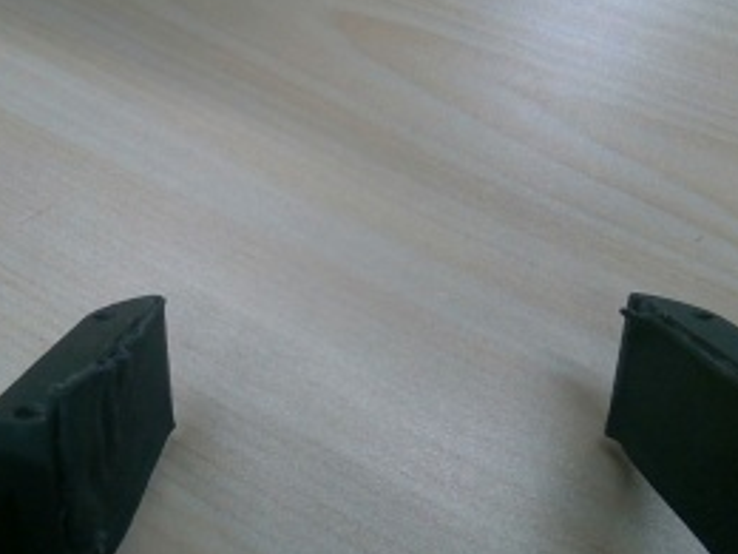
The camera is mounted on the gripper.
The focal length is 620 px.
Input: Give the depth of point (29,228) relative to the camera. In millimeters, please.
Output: 124 mm
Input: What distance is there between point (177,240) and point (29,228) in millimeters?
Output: 31 mm
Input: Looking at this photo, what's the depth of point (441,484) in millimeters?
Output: 103 mm
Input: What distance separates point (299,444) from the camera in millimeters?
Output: 105 mm
